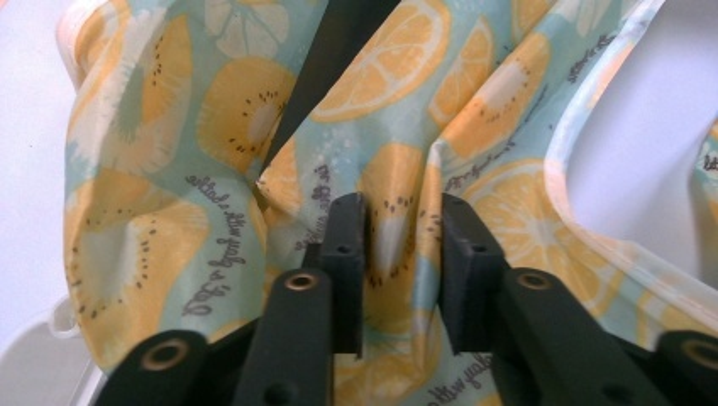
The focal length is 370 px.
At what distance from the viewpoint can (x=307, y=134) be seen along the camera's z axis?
104 mm

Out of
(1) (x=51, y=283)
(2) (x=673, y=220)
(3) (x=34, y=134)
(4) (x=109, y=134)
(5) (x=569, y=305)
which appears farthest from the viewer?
(3) (x=34, y=134)

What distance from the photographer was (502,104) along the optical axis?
12.3cm

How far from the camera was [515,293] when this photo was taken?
0.220ft

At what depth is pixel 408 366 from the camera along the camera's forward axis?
9.2 centimetres

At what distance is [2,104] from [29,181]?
3.05 inches

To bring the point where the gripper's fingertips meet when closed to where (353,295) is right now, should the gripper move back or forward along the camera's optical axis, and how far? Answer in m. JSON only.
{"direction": "back", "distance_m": 0.037}

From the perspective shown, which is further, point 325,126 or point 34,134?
point 34,134

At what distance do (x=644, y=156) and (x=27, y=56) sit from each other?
379mm

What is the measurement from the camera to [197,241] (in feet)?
0.297

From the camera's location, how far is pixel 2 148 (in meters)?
0.235

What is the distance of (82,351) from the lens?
16.1 centimetres

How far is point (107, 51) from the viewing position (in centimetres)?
8.8

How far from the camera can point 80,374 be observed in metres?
0.164

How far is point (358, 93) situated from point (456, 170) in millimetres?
43

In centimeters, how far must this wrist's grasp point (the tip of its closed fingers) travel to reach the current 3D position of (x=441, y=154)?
2.7

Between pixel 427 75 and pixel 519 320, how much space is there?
6.9cm

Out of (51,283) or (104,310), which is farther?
(51,283)

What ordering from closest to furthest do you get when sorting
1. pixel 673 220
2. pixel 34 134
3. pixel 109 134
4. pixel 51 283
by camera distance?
pixel 109 134 → pixel 673 220 → pixel 51 283 → pixel 34 134

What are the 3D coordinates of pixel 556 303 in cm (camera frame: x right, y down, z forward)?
(3.5, 1.8, 6.4)

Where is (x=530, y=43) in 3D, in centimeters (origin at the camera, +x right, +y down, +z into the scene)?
(5.7, -5.3, 12.2)

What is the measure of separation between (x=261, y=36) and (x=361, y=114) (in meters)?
0.065

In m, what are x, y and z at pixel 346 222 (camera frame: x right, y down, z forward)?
(-0.003, 0.005, 0.089)

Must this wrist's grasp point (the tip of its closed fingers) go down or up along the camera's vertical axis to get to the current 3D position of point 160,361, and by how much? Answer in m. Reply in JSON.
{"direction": "down", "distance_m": 0.017}

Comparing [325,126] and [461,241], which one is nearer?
[461,241]

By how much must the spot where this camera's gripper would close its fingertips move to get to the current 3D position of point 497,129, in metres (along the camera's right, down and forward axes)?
(0.039, -0.034, 0.016)

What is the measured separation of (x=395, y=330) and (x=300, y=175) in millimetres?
50
